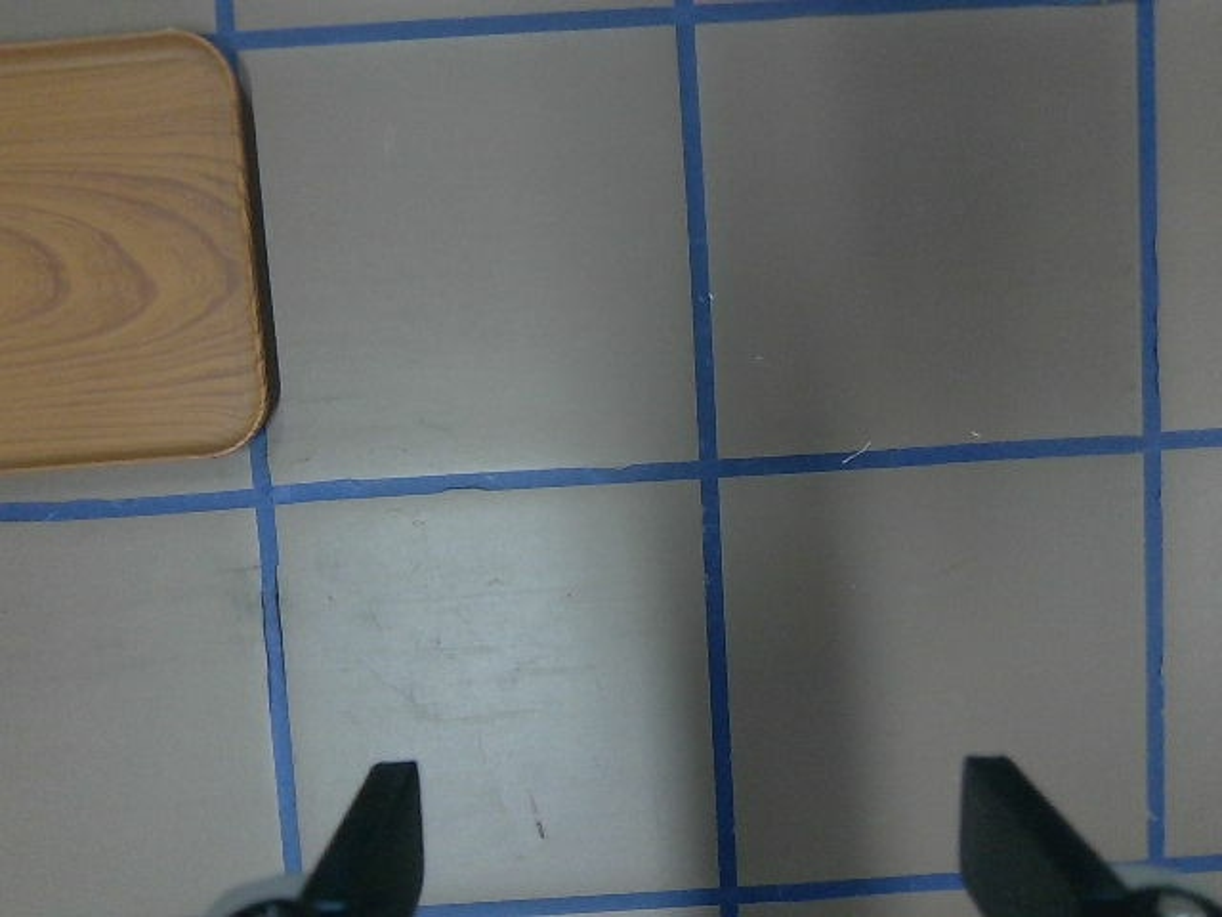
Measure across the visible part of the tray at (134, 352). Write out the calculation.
Real size: about 22.0 cm
Edges: (106, 39), (138, 459)
Apparent size = sqrt((138 - 106)^2 + (459 - 39)^2) = 421 px
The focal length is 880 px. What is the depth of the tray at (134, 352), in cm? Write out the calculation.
Distance = focal length * real size / apparent size = 880 * 22.0 / 421 = 46.0 cm
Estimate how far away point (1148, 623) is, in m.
0.486
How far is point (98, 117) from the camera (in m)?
0.464
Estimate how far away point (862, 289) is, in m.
0.475
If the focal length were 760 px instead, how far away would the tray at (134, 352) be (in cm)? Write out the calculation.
Distance = focal length * real size / apparent size = 760 * 22.0 / 421 = 39.7 cm
